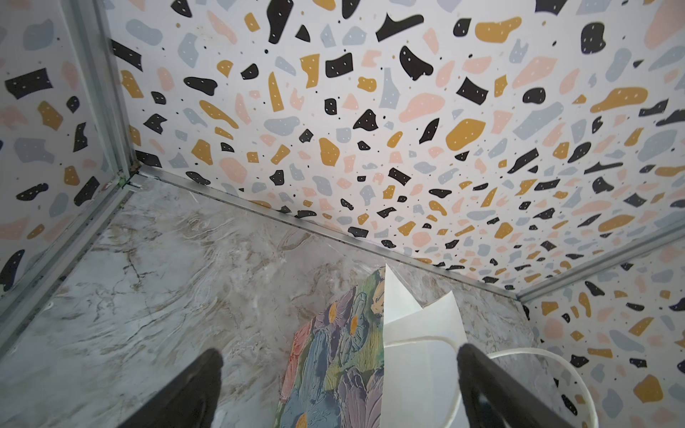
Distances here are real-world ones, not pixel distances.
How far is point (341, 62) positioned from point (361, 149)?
0.138 m

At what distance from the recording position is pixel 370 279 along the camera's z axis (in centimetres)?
25.9

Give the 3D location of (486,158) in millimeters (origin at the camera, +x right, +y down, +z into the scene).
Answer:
(283, -116, 458)

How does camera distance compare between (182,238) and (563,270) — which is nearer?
(182,238)

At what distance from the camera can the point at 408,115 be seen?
39.6 cm

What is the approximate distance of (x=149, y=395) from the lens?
0.310 m

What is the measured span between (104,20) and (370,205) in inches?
19.69

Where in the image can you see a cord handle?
(437, 339)

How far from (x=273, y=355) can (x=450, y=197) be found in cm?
46.0

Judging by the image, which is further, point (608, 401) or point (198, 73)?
point (608, 401)

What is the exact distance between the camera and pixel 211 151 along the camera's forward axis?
0.464m

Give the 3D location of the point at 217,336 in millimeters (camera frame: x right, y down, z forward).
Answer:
(-191, 166, 376)

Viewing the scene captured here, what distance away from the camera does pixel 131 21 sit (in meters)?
0.322

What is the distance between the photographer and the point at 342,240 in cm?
59.9

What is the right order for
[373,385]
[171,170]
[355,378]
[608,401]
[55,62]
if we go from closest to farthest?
1. [373,385]
2. [355,378]
3. [55,62]
4. [171,170]
5. [608,401]

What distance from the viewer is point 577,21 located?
309 mm

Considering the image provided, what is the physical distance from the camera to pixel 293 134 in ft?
1.398

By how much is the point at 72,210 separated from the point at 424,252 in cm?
75.5
